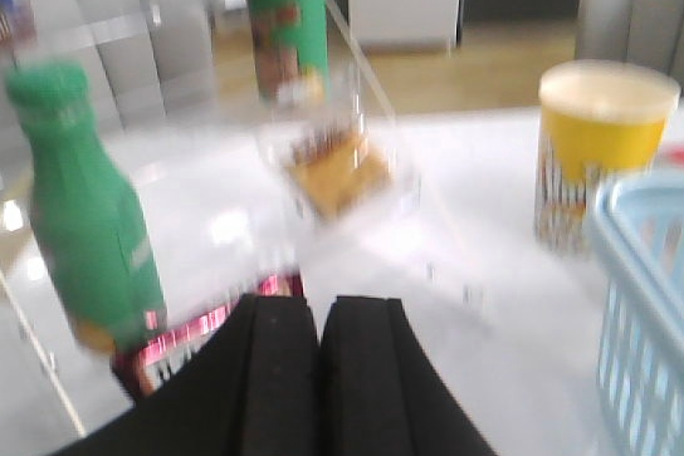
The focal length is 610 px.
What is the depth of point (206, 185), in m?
0.830
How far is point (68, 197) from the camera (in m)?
0.363
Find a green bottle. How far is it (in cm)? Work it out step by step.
Position in the image: (87, 221)
Opposite edges: (36, 65), (130, 349)
Size in pixels = sqrt((130 - 36)^2 + (349 - 65)^2) = 299 px
Real size: about 19.3 cm
Depth = focal length * real size / size in pixels = 610 * 19.3 / 299 = 39.4 cm
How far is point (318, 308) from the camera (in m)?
0.611
